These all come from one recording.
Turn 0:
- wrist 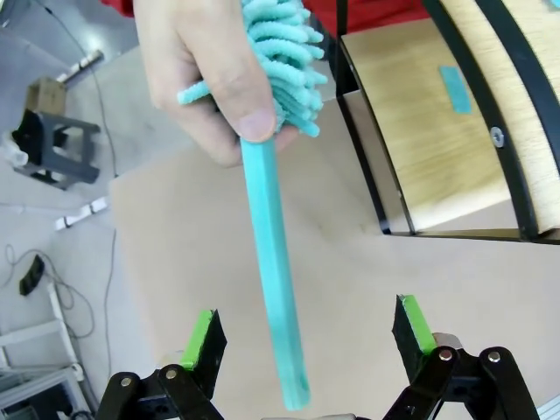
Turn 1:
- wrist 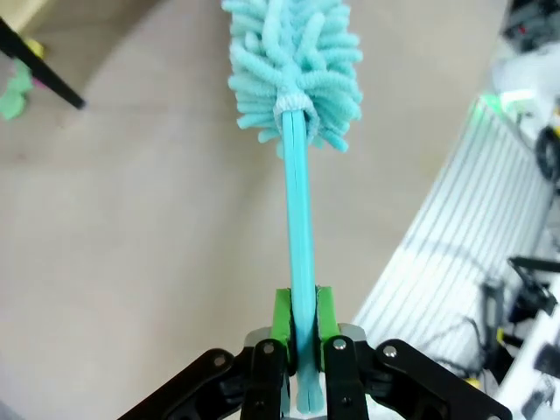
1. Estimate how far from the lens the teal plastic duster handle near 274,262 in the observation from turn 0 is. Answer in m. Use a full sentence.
In camera coordinates, the teal plastic duster handle near 274,262 in the observation from turn 0 has a depth of 0.138 metres.
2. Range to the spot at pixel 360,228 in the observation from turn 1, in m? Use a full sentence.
The depth of the spot at pixel 360,228 in the observation from turn 1 is 0.358 metres.
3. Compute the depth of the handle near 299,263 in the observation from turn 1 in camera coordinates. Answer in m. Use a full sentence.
Along the camera's viewing axis, the handle near 299,263 in the observation from turn 1 is 0.123 metres out.
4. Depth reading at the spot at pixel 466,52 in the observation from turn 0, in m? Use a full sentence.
Judging by eye, the spot at pixel 466,52 in the observation from turn 0 is 0.089 metres from the camera.
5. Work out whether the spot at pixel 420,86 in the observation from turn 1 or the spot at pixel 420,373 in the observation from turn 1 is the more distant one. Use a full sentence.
For the spot at pixel 420,86 in the observation from turn 1 versus the spot at pixel 420,373 in the observation from turn 1, the deeper object is the spot at pixel 420,86 in the observation from turn 1.
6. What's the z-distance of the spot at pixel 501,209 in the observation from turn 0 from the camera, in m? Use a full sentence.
The spot at pixel 501,209 in the observation from turn 0 appears at a camera distance of 0.389 metres.
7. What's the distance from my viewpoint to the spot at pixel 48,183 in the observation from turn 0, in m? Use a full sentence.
The distance between the lens and the spot at pixel 48,183 in the observation from turn 0 is 1.422 metres.
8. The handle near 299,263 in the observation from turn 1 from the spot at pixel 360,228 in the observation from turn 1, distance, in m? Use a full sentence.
The spot at pixel 360,228 in the observation from turn 1 lies at a distance from the handle near 299,263 in the observation from turn 1 of about 0.249 metres.
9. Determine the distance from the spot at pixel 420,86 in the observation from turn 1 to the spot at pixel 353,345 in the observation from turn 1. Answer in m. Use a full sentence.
The straight-line distance between the spot at pixel 420,86 in the observation from turn 1 and the spot at pixel 353,345 in the observation from turn 1 is 0.384 metres.
